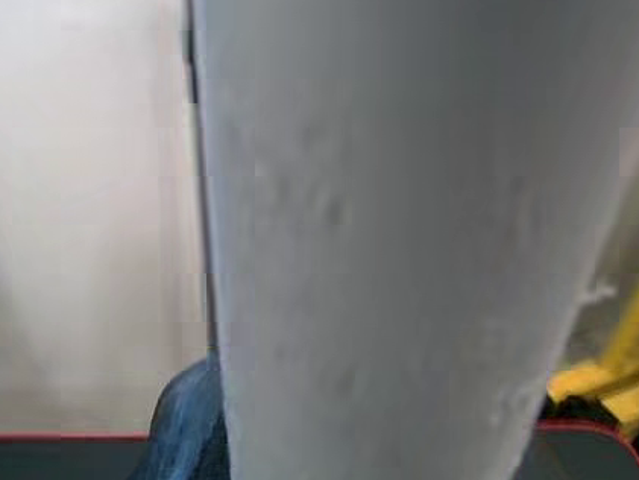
depth from camera for the white grip at (377, 234)
(Unit: centimeters) Round it.
5 cm
What's the range from the camera to the point at (269, 413) in centimeters? Round it.
6 cm
Which would the camera see as farther away: the point at (195, 227) or the point at (582, 161)?
The point at (195, 227)
Is the point at (31, 350) set back farther from the camera than the point at (551, 163)?
Yep
how far is it the point at (269, 413) to the point at (582, 161)
(Unit: centimeters) Round it.
4 cm
how far away is the point at (286, 137) from the camera in this shot
(Unit: centimeters) Round it.
5 cm
What's the straight distance from the point at (31, 350) over to the point at (551, 163) in centimeters? Round it.
83 cm
